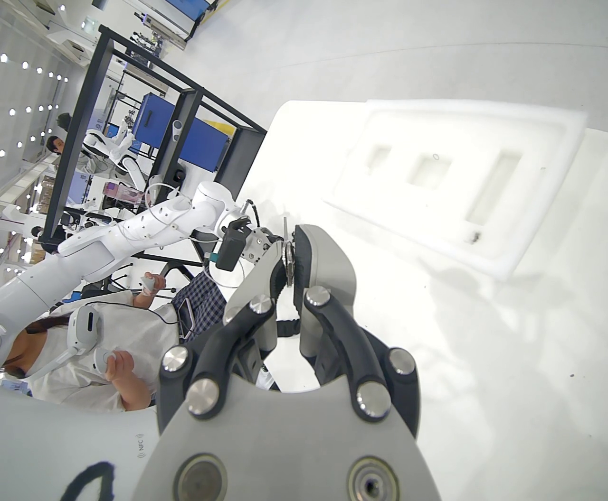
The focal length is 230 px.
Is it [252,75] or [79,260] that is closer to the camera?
[79,260]

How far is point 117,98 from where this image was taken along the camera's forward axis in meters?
3.751

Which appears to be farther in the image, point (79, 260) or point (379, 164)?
point (79, 260)

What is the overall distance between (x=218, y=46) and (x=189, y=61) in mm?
1374

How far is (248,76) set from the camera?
93.71 inches

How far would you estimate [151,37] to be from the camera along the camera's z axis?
4402 mm

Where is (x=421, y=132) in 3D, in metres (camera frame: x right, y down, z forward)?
(0.196, -0.167, 0.336)

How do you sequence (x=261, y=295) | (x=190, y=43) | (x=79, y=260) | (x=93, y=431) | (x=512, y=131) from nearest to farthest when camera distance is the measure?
(x=261, y=295), (x=512, y=131), (x=93, y=431), (x=79, y=260), (x=190, y=43)

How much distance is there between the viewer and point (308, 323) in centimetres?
8.6

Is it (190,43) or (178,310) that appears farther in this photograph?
(190,43)

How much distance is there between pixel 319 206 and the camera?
49.5 centimetres

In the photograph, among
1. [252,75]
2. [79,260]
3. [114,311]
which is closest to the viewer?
[79,260]

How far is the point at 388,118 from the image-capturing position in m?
0.377

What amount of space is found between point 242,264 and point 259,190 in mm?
224

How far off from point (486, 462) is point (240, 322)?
37.1 centimetres

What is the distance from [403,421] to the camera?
0.057 metres

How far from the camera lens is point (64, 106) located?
4071 mm

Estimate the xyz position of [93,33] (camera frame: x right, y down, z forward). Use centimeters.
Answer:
(-388.7, -401.5, 389.7)

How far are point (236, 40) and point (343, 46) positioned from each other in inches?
91.56

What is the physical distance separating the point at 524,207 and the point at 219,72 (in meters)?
3.854

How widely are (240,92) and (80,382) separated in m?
2.712

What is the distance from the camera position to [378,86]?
1.179 metres

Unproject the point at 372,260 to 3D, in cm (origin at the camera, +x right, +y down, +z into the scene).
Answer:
(13.3, 3.4, 38.5)
